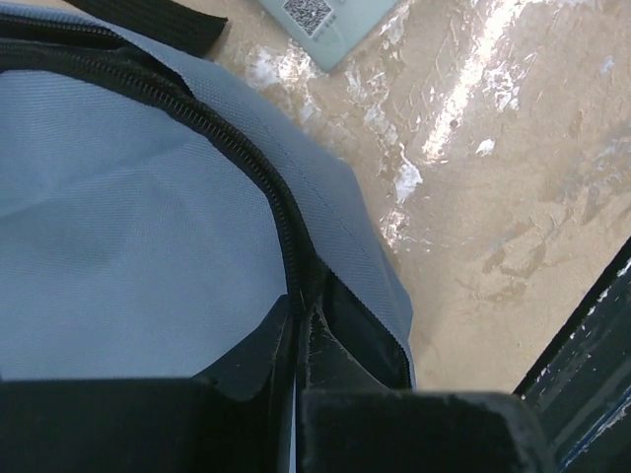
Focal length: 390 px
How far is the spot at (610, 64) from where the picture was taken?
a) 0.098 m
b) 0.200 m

b)

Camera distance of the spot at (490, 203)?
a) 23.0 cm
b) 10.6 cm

a)

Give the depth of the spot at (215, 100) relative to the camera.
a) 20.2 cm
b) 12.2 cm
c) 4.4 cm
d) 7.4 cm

b)

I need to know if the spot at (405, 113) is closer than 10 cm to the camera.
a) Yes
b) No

b)

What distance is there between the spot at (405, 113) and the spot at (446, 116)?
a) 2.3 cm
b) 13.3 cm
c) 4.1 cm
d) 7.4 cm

a)

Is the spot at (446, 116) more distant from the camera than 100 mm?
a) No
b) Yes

b)

